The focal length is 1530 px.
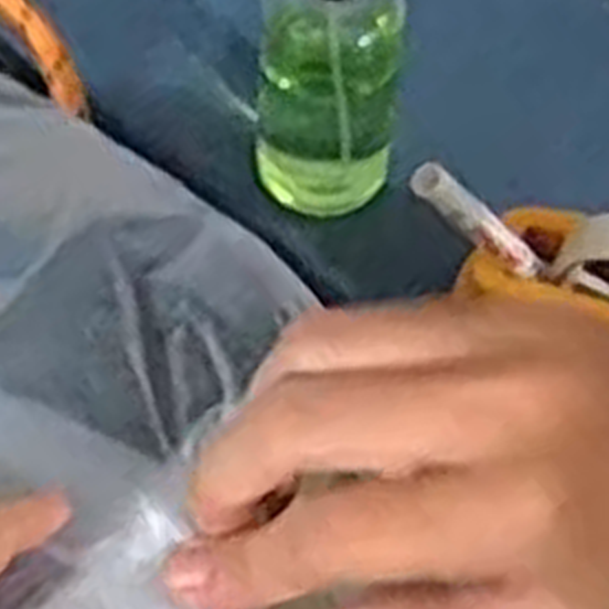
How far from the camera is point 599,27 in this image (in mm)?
928

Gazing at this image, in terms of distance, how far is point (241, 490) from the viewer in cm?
31.2

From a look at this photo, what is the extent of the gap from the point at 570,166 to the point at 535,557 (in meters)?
0.706

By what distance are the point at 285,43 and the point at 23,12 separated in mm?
128

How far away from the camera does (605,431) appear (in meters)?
0.298

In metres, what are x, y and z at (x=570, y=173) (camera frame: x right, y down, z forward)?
(0.172, -0.085, 0.980)

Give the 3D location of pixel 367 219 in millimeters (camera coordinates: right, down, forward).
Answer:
(33, -45, 810)

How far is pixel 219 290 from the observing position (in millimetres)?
363

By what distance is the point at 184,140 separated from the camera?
0.872 meters

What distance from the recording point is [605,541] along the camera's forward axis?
29.8cm

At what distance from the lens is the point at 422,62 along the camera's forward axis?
97.8 cm

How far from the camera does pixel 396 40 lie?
76.8 centimetres

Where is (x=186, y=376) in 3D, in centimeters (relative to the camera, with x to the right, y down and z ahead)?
(-2.7, 1.6, 35.0)

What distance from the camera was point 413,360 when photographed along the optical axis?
0.305 m
